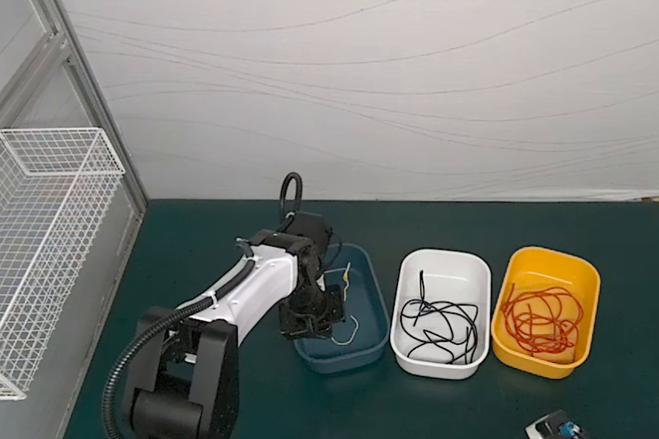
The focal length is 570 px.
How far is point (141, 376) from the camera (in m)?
0.53
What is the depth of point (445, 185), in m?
1.22
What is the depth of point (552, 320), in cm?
103.5
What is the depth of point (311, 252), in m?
0.72
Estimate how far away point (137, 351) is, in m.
0.49
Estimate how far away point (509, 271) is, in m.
1.04
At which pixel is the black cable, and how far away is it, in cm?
(448, 329), 102.9 cm
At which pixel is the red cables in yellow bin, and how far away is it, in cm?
(546, 319), 104.4 cm
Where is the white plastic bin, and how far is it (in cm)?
(443, 299), 106.4 cm
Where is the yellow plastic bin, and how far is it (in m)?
(544, 318), 1.045 m
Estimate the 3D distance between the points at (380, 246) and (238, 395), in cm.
54.1
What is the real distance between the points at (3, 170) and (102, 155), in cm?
13.8
